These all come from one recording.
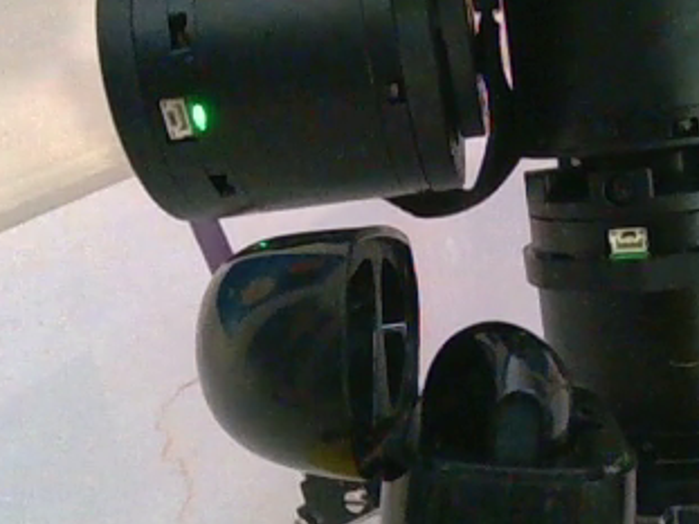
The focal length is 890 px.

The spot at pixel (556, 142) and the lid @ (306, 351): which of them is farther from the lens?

the spot at pixel (556, 142)

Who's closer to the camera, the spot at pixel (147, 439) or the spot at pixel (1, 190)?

the spot at pixel (147, 439)

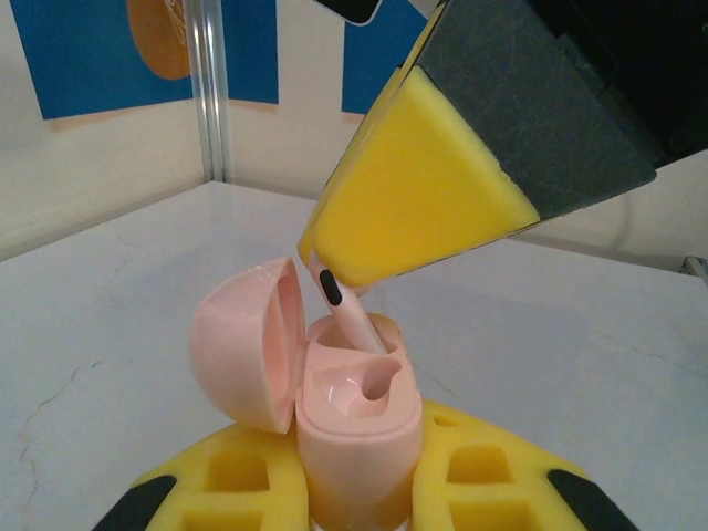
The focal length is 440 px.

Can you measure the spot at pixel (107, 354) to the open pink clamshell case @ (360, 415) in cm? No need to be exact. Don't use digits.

thirty-three centimetres

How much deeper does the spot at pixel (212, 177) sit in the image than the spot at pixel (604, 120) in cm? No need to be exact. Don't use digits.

sixty-nine centimetres

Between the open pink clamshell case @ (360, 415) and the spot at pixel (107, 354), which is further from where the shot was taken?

the spot at pixel (107, 354)

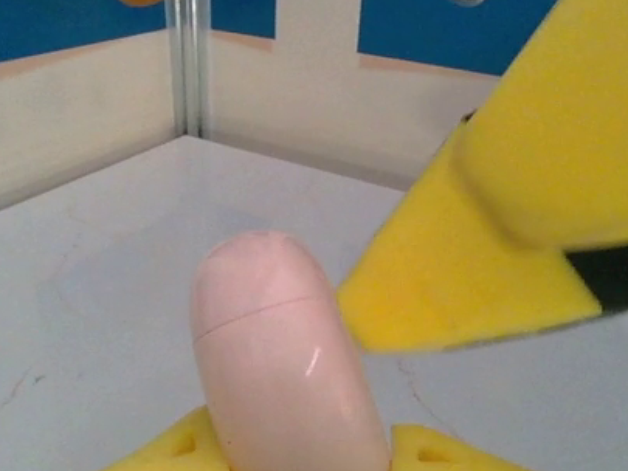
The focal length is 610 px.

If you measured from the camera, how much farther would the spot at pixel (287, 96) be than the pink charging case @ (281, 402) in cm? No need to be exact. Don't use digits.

sixty-nine centimetres

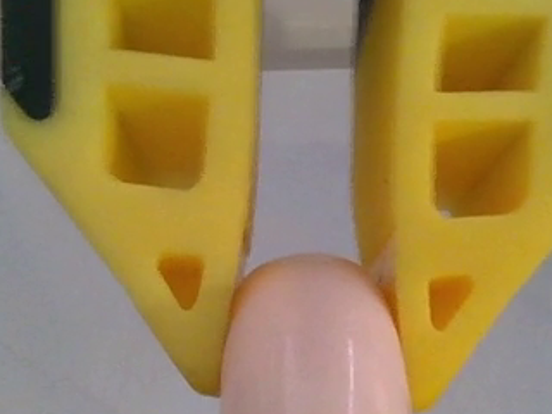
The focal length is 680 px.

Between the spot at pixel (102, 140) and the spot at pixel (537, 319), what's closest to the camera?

the spot at pixel (102, 140)

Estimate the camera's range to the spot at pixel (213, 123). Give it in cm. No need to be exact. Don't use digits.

seven centimetres

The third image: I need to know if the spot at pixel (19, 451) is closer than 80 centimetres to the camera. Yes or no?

yes

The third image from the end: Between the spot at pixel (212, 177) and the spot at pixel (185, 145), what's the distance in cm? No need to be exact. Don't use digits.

eight centimetres

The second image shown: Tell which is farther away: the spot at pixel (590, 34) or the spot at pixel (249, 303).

the spot at pixel (590, 34)

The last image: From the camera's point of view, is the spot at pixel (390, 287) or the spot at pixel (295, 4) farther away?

the spot at pixel (295, 4)

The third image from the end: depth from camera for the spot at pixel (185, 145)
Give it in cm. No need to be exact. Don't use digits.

seventy-one centimetres

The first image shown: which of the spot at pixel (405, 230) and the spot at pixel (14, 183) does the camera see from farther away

the spot at pixel (14, 183)

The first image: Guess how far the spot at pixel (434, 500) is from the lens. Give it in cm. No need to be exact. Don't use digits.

six centimetres

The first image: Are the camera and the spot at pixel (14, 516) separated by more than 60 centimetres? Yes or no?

no

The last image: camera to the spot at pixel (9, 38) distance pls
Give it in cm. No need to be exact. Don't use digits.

seven centimetres

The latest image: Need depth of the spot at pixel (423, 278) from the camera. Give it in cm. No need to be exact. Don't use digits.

seven centimetres

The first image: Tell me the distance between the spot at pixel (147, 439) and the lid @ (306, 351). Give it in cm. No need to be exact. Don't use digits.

thirty-one centimetres

